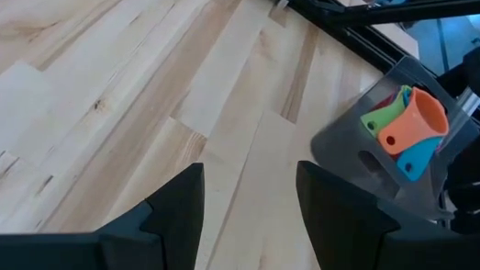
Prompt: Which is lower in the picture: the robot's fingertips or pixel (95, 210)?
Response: Pixel (95, 210) is lower in the picture.

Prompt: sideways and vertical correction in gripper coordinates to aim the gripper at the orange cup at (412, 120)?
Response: Move 187 millimeters right and 47 millimeters down.

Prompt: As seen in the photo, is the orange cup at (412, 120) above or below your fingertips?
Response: The orange cup at (412, 120) appears above the fingertips in the photo.

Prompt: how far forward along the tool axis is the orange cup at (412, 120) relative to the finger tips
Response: About 195 millimeters, forward only.

